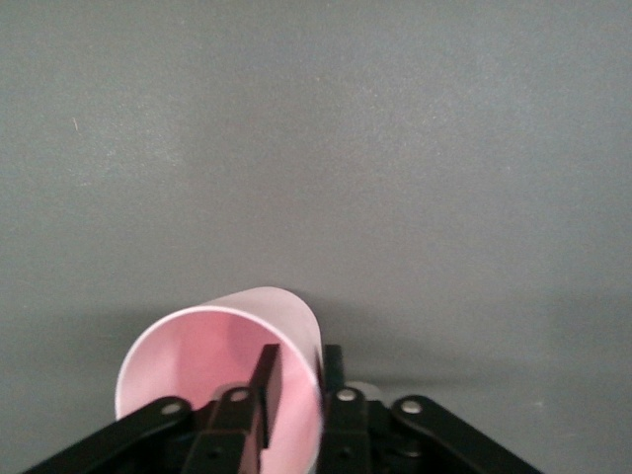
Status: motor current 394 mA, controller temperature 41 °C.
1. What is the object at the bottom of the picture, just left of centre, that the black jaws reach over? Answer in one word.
Cup
2. Can you tell me which is farther away, the cup @ (237,346) or point (200,403)?
The cup @ (237,346)
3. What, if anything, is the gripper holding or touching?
The gripper has the wall of a pink cup between its jaws.
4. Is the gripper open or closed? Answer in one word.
Open
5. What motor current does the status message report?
The motor current is reported as 394 mA.
